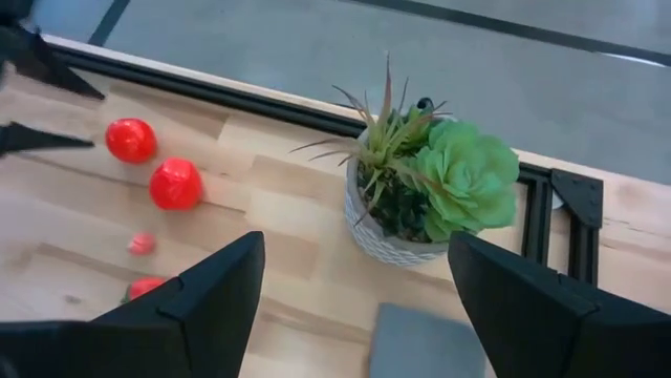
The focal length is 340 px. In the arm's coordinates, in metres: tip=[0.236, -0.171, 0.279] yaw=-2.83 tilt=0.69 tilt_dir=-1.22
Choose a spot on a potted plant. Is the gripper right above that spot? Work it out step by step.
Potted plant: at (434, 171)
Where the gripper would land: (351, 289)
Gap right in the image ≈ 0.061 m
Gap up in the image ≈ 0.077 m
Image right, in the arm's axes = (cos(yaw), sin(yaw)) = (cos(-2.83), sin(-2.83)) = (-0.952, -0.307)
Image up, in the arm's axes = (-sin(yaw), cos(yaw)) = (0.307, -0.952)
Move = gap right × image right + gap up × image up = 0.061 × (-0.952, -0.307) + 0.077 × (0.307, -0.952) = (-0.034, -0.092) m
New position = tip + move = (0.236, -0.171) + (-0.034, -0.092) = (0.202, -0.263) m
Distance to move = √((-0.034)² + (-0.092)²) = 0.098 m
Lined up (within 0.02 m)? 0.098 ≥ 0.02, so no
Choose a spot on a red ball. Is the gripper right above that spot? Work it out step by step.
Red ball: at (129, 135)
Where the gripper would land: (351, 289)
Gap right in the image ≈ -0.259 m
Gap up in the image ≈ 0.169 m
Image right, in the arm's axes = (cos(yaw), sin(yaw)) = (cos(-2.83), sin(-2.83)) = (-0.952, -0.307)
Image up, in the arm's axes = (-sin(yaw), cos(yaw)) = (0.307, -0.952)
Move = gap right × image right + gap up × image up = -0.259 × (-0.952, -0.307) + 0.169 × (0.307, -0.952) = (0.298, -0.081) m
New position = tip + move = (0.236, -0.171) + (0.298, -0.081) = (0.534, -0.252) m
Distance to move = √(0.298² + (-0.081)²) = 0.309 m
Lined up (within 0.02 m)? 0.309 ≥ 0.02, so no
